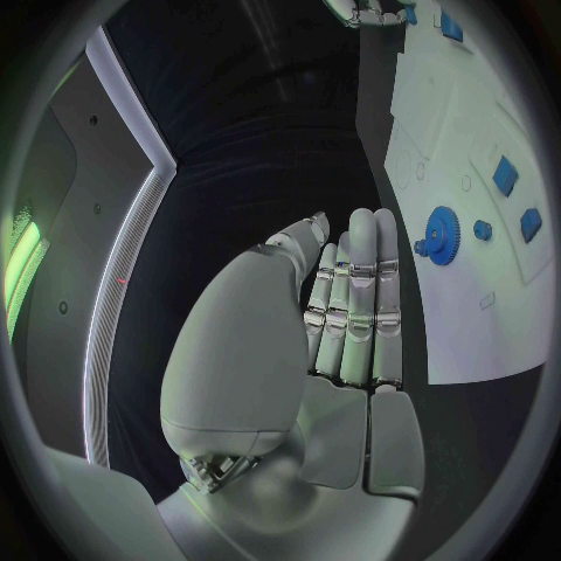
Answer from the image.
<question>Given 300mm, is the spot at x=229, y=246 nearer the camera than that? Format: JSON</question>
<answer>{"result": false}</answer>
<question>What's the length of the vector from the spot at x=233, y=240 to the spot at x=347, y=159, in mm? Format: JSON</question>
<answer>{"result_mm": 760}</answer>
<question>How far away does the spot at x=181, y=191 sit from the point where this was shot, in mm? Format: JSON</question>
<answer>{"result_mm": 1146}</answer>
<question>Can you tell how far the spot at x=347, y=159 is from the camera, in mm? Format: JSON</question>
<answer>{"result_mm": 794}</answer>
<question>What depth would a depth sensor at the camera report for the spot at x=229, y=113, in mm? Format: JSON</question>
<answer>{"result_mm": 1021}</answer>
<question>Say the depth of the spot at x=357, y=167. Use mm. Format: JSON</question>
<answer>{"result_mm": 764}</answer>
<question>distance camera the spot at x=195, y=286
Use mm. Format: JSON</question>
<answer>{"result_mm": 777}</answer>
